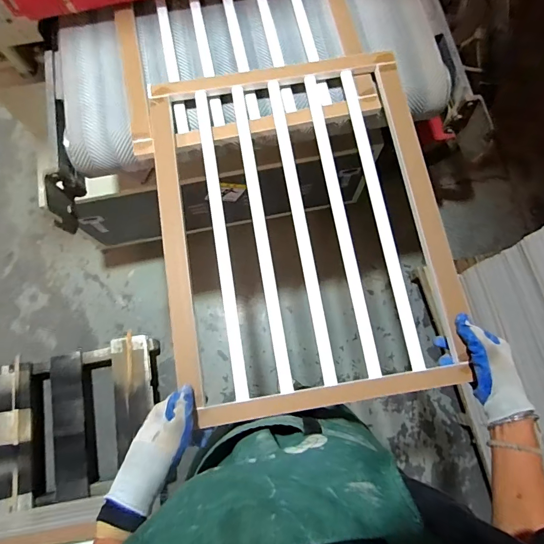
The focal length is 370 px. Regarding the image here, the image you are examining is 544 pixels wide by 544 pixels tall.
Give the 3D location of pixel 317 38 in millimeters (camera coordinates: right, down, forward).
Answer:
(96, -492, 786)

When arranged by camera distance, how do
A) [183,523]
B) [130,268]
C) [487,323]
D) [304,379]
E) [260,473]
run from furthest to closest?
[130,268], [487,323], [304,379], [260,473], [183,523]

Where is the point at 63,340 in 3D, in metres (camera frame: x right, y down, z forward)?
(-0.899, 0.297, 1.605)

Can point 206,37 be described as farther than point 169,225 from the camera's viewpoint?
Yes

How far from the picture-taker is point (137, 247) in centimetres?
165.3

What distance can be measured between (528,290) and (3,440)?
1858 millimetres

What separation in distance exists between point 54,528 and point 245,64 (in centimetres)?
160.8

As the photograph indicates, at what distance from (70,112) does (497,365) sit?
2.861 ft

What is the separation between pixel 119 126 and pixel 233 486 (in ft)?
2.277

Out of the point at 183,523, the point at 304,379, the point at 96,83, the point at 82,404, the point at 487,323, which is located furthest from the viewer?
the point at 82,404

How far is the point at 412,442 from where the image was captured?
4.748 feet

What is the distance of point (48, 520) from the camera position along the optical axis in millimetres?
1322

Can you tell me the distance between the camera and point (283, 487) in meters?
0.303

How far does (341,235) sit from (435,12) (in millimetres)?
578

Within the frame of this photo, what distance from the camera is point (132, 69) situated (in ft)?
2.365

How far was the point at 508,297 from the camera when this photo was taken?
1010mm

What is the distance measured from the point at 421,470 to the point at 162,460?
4.199ft

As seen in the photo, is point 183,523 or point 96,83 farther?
point 96,83

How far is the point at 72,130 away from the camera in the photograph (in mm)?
730

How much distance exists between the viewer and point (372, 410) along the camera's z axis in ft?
4.813

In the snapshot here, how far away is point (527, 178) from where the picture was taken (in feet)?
6.326

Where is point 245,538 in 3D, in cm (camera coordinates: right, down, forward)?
(-1.8, 18.7, 26.1)
